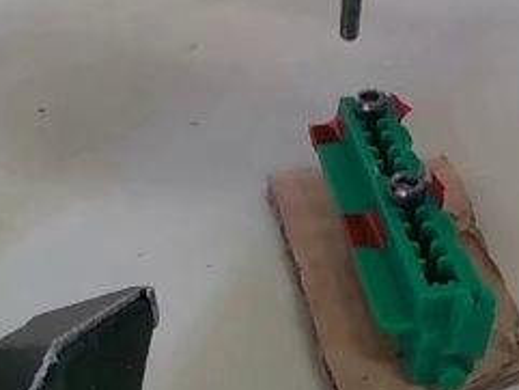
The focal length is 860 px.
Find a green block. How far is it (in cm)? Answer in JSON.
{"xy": [429, 298], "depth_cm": 10.1}
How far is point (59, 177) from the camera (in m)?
0.138
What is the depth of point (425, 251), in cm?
11.4
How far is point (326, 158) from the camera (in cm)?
12.7
